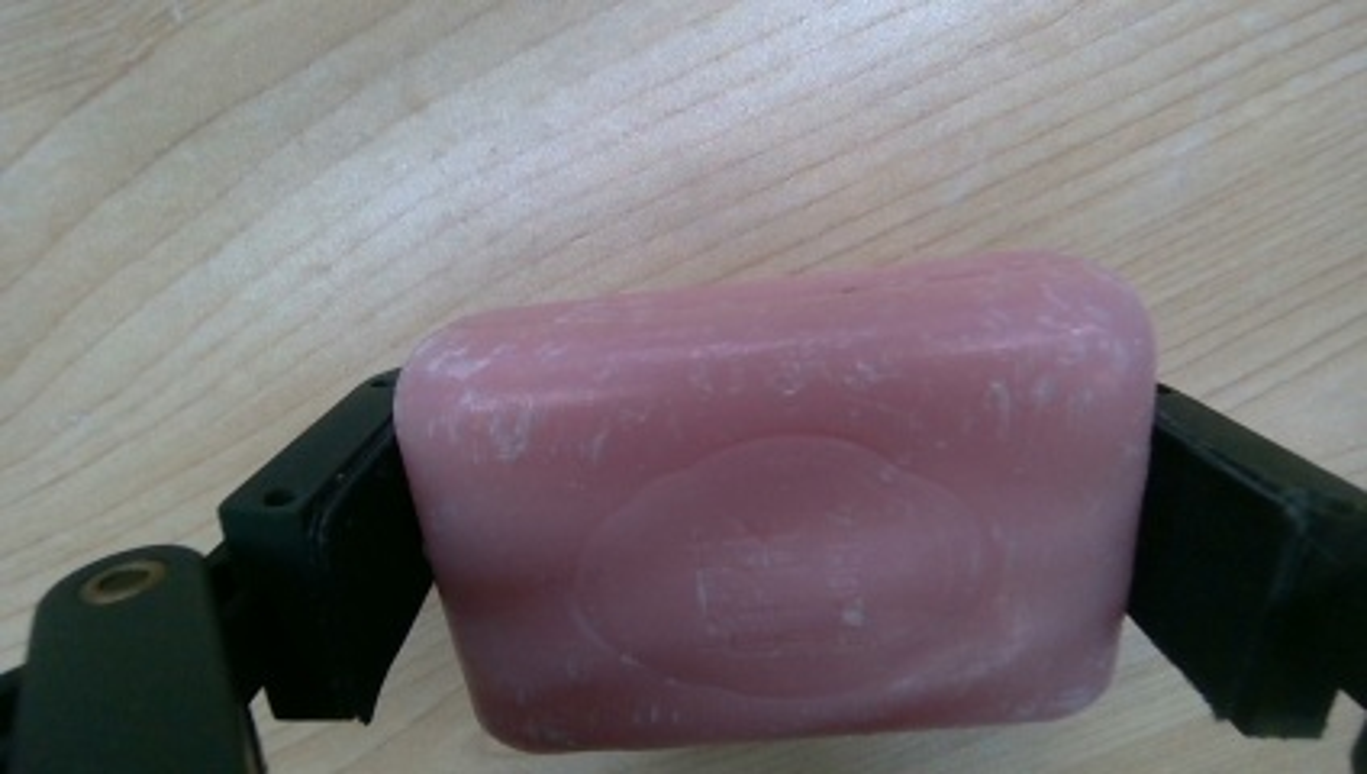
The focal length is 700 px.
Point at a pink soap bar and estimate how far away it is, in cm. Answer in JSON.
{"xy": [775, 488], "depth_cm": 7.0}
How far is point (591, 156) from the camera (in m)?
0.115
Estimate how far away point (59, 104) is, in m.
0.114
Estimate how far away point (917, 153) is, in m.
0.115
